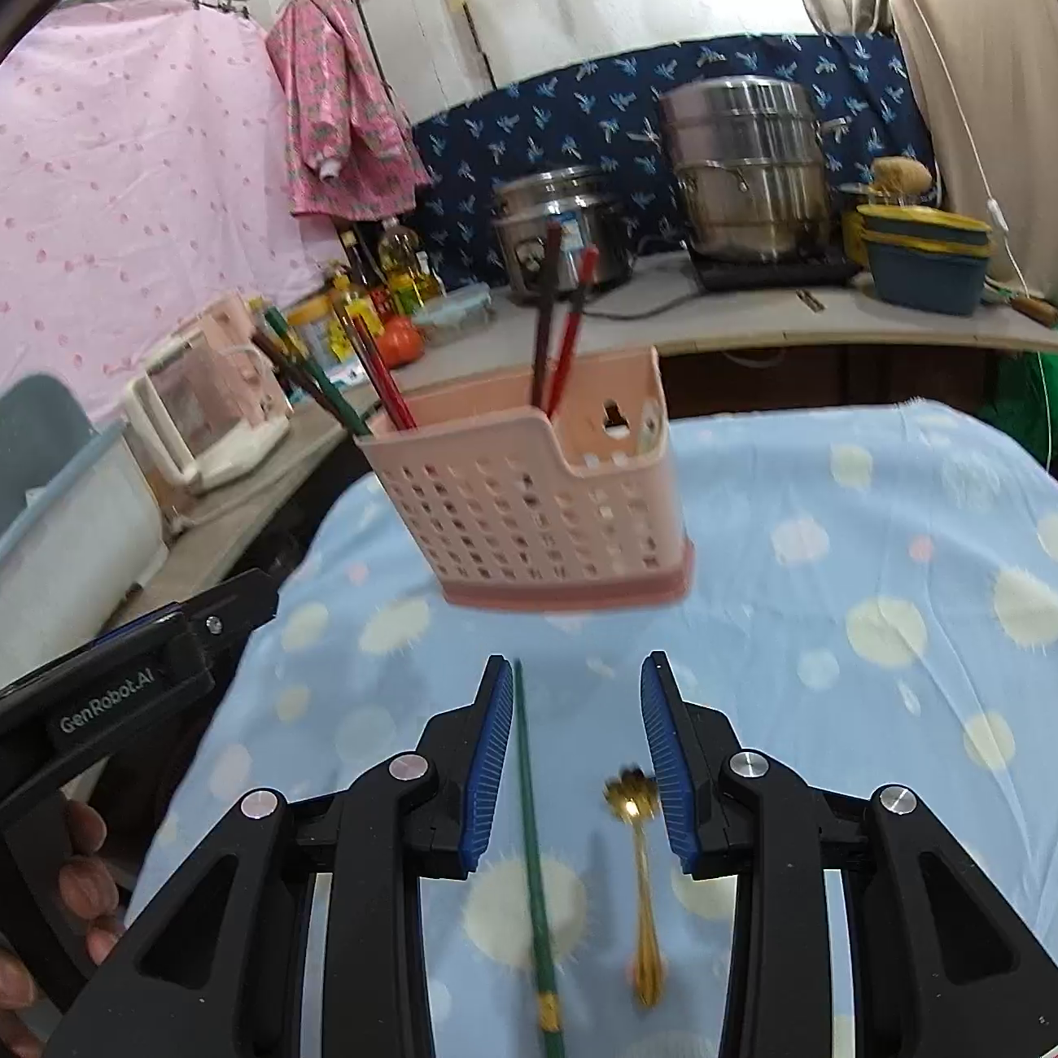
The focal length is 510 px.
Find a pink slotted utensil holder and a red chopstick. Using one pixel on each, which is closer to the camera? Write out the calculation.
Pink slotted utensil holder: at (525, 512), depth ≈ 29.1 cm
Red chopstick: at (588, 273), depth ≈ 24.8 cm
Comparison: 24.8 < 29.1
Closer: red chopstick
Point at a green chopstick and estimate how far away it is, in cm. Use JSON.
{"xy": [539, 898], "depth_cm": 19.8}
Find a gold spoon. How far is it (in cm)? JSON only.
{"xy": [634, 795], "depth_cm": 22.4}
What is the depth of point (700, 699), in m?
0.260
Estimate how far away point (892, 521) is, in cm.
30.5
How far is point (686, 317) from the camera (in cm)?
66.6
